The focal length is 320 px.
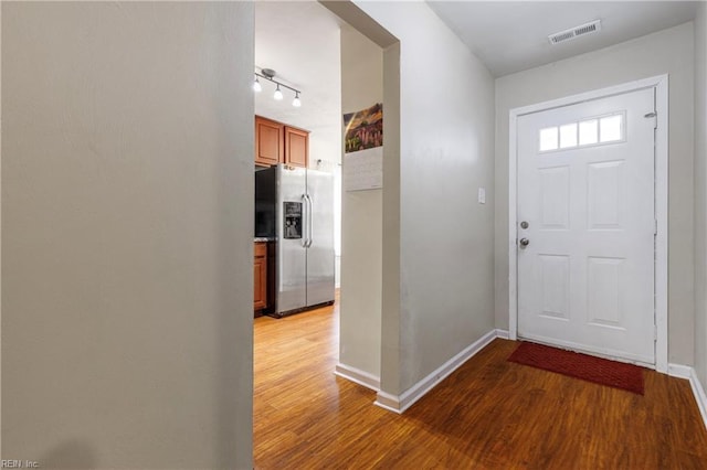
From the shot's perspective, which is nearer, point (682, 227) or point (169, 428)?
point (169, 428)

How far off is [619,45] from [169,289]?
11.4 ft

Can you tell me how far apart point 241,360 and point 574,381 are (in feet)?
7.36

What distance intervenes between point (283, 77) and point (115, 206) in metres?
2.68

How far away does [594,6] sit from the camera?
6.78 ft

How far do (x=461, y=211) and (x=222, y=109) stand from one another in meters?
1.95

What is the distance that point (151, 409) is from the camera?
866 millimetres

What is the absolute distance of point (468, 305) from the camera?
2582 mm

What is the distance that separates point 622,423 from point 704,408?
0.49 metres

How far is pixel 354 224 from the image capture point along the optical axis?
2201 millimetres

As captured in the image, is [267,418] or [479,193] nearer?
[267,418]

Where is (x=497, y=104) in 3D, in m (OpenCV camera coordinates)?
(1.40, -1.27, 3.07)

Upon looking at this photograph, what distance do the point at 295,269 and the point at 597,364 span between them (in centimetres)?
306

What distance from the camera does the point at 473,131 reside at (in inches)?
105

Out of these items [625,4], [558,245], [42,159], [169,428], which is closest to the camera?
[42,159]

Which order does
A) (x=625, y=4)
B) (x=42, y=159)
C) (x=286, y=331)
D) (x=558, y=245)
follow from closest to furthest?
(x=42, y=159), (x=625, y=4), (x=558, y=245), (x=286, y=331)

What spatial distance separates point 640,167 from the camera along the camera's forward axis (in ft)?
7.83

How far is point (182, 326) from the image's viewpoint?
36.7 inches

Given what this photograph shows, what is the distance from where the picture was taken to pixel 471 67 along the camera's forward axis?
8.57 ft

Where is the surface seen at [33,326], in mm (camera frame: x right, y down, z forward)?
(-701, 200, 693)

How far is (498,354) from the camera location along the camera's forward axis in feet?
8.57

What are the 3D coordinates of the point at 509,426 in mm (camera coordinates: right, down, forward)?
(811, 994, 1641)

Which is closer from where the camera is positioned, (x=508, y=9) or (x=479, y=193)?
(x=508, y=9)
